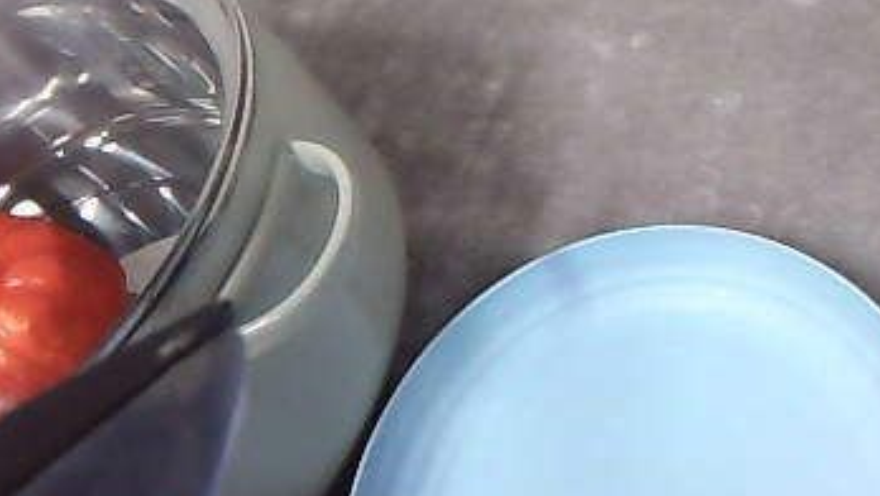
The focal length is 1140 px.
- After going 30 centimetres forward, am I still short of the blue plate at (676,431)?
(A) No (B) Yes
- (A) No
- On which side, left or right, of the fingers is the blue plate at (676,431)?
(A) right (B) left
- (A) right
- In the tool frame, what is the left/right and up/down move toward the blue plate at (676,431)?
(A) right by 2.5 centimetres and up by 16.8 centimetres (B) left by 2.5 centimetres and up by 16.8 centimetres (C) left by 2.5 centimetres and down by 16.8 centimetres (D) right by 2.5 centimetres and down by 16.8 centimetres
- (D) right by 2.5 centimetres and down by 16.8 centimetres
